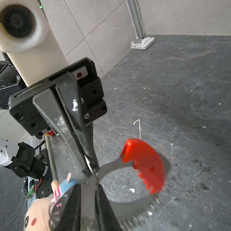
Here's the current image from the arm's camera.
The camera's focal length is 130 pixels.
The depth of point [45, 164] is 45.1cm.
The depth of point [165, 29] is 66.3cm.
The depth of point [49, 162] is 46.7cm.
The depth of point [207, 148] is 32.4cm.
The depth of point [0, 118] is 55.7cm.
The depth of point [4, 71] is 18.6cm.
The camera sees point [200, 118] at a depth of 36.7cm.
